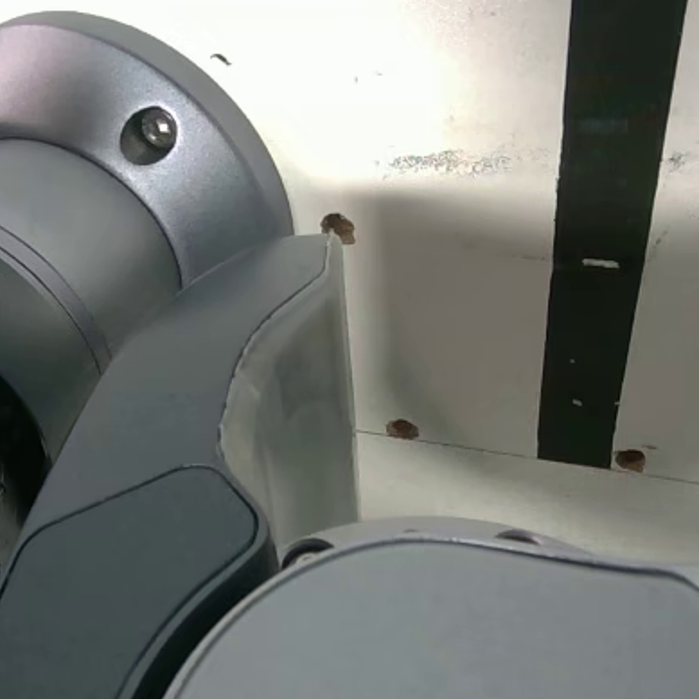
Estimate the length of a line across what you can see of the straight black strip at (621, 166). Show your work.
Physical size ≈ 2.0 cm
Endpoints: (561, 159), (659, 172)
Size in the image = √((659 - 561)² + (172 - 159)²) = 99 px
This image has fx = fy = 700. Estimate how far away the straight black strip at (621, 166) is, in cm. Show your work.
Depth = focal length · physical size / size in the image = 700 · 2.0 / 99 = 14.1 cm
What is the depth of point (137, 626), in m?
0.060
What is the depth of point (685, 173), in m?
0.143
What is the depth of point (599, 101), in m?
0.140
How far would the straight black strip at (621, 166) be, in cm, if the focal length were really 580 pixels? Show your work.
Depth = focal length · physical size / size in the image = 580 · 2.0 / 99 = 11.7 cm
